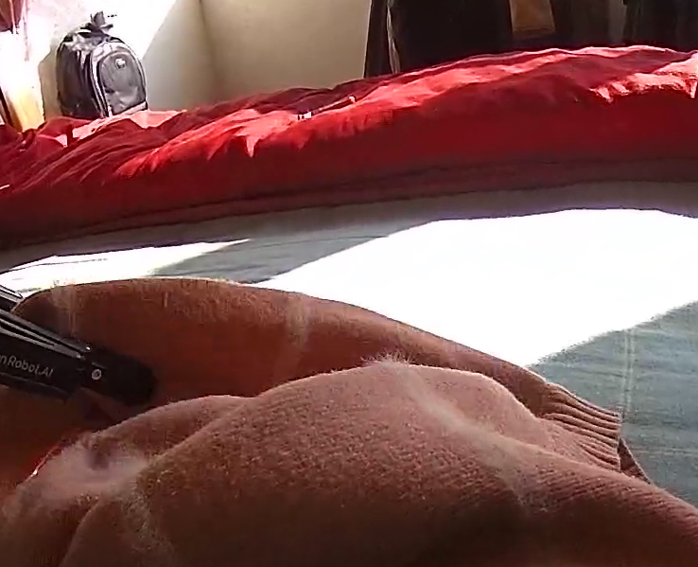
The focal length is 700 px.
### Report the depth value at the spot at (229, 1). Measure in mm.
About 2779 mm.

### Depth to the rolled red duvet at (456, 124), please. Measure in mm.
About 890 mm.

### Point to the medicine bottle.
I'd need a view that shows the medicine bottle, and this one doesn't.

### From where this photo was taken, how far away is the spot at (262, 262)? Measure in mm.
About 792 mm.

